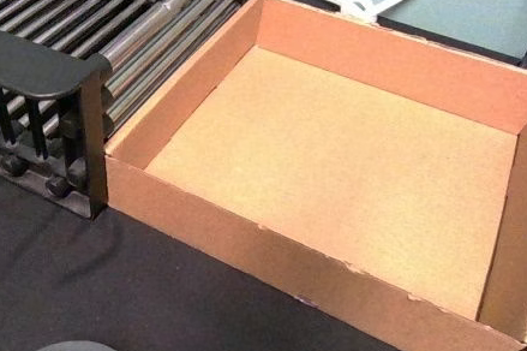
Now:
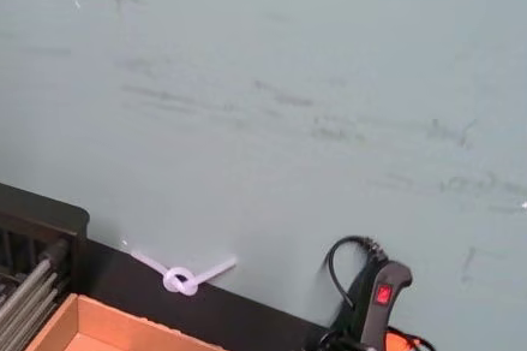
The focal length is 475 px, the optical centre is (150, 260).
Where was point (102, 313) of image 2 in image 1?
[289, 12]
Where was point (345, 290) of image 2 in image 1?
out of view
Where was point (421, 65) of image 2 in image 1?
out of view
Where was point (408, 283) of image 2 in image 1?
out of view
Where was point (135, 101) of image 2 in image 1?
out of view
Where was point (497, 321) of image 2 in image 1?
out of view
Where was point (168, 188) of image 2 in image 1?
out of view
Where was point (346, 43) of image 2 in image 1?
out of view
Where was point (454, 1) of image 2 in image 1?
out of view
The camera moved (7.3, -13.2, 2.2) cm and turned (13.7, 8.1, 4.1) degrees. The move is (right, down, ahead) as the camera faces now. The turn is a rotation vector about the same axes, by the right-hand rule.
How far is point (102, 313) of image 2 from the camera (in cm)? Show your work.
In image 1: (289, 12)
Lens distortion: small
Corrected for the turn = (289, 12) rotated by (-13.7, -8.1, -4.1) degrees = (197, 141)
Disparity in y = 141 - 313 = -172 px
Pixels from centre = 141 - 260 = -119 px
Depth = (focal length * move down - pixels from centre * move ahead) / disparity = (475 * (-13.2) - (-119) * 2.2) / (-172) = (-6270 - (-261.8)) / (-172) = -6008.2 / (-172) = 34.9 cm
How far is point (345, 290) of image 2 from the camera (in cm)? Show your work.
In image 1: out of view, so can't triangulate
Depth ~ 36.6 cm
